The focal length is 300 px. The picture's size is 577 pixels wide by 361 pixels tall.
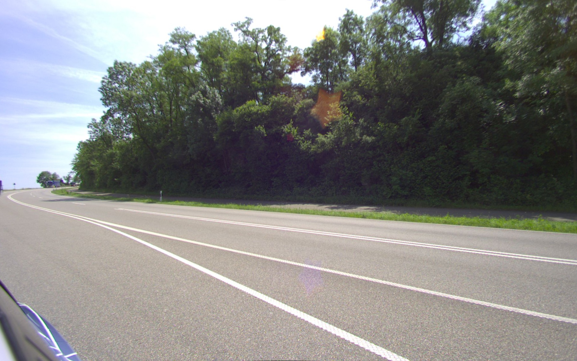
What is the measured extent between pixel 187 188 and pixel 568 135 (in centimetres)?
3401

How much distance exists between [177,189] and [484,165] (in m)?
32.9

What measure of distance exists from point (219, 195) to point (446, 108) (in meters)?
22.5

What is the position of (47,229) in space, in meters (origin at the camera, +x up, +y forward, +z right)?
(-1.74, 10.61, -8.37)

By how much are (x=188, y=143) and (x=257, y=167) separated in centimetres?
1317

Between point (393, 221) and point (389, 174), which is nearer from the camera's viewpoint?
point (393, 221)

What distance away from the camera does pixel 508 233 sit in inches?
323

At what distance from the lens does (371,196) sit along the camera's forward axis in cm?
1997

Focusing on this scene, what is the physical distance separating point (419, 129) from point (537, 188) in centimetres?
666

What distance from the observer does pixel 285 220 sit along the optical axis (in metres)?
11.9

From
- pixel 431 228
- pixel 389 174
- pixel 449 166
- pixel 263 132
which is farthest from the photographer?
pixel 263 132

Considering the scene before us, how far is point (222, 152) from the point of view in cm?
3157

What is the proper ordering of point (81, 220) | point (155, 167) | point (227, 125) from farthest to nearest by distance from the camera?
point (155, 167)
point (227, 125)
point (81, 220)

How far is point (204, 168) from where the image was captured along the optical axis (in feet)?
118

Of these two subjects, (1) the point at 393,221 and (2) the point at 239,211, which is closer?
(1) the point at 393,221

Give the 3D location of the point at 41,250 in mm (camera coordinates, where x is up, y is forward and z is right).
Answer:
(-1606, 6978, -5655)

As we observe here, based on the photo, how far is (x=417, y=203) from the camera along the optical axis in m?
18.0

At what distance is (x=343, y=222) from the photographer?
11261 mm

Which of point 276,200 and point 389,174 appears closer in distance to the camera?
point 389,174

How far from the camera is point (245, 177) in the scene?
30.1m

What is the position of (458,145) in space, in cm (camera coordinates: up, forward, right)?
(195, 1755, 1023)

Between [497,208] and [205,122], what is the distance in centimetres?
2529

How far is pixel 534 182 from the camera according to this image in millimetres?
15677
